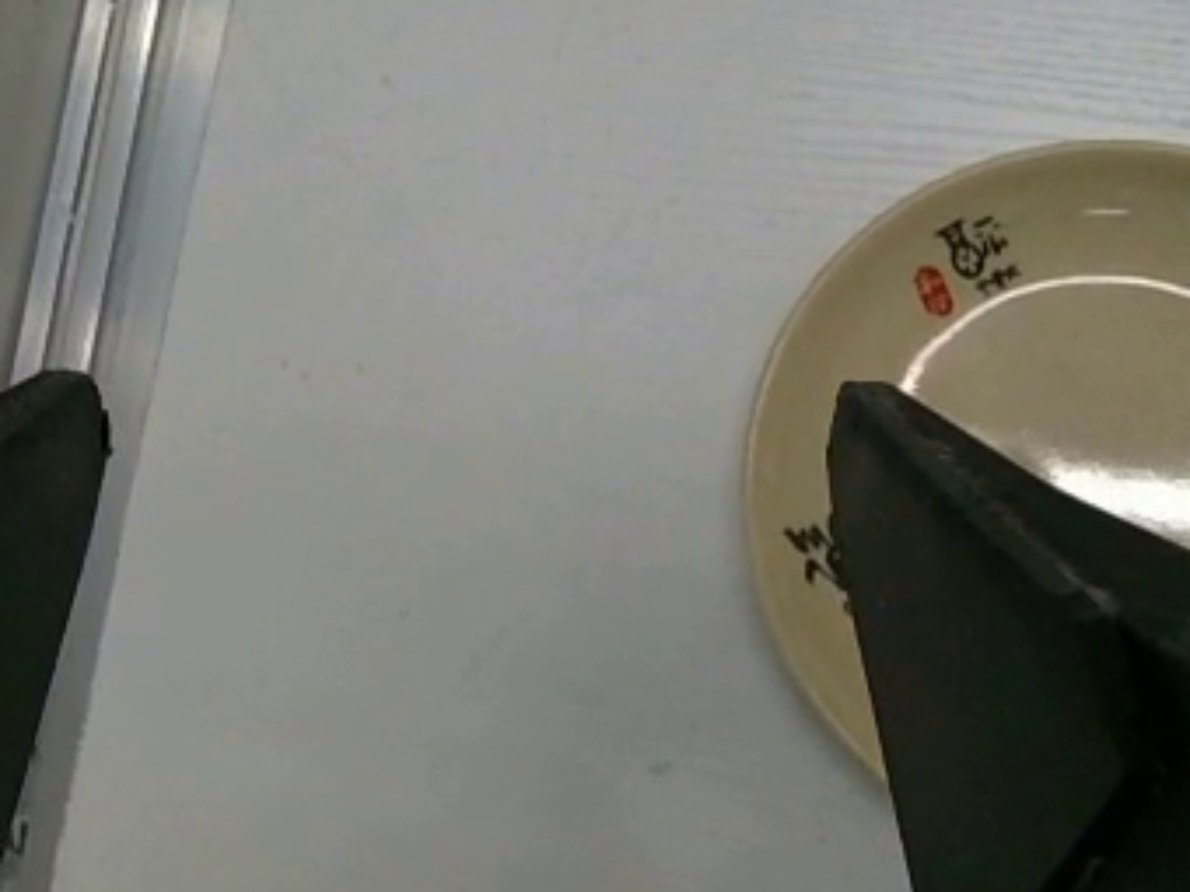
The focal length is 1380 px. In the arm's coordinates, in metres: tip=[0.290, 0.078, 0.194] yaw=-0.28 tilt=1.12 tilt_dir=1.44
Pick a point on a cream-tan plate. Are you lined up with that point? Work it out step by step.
Cream-tan plate: at (1174, 330)
Spot straight below the gripper: (715, 489)
Offset right in the image ≈ 0.102 m
Offset up in the image ≈ 0.032 m
Image right, in the arm's axes = (cos(yaw), sin(yaw)) = (cos(-0.28), sin(-0.28)) = (0.961, -0.276)
Image up, in the arm's axes = (-sin(yaw), cos(yaw)) = (0.276, 0.961)
Move = offset right * image right + offset up * image up = 0.102 * (0.961, -0.276) + 0.032 * (0.276, 0.961) = (0.107, 0.003) m
Goal = tip + move = (0.290, 0.078) + (0.107, 0.003) = (0.397, 0.081) m
Length of the move = sqrt(0.107^2 + 0.003^2) = 0.107 m
Lined up (within 0.02 m)? 0.107 >= 0.02, so no
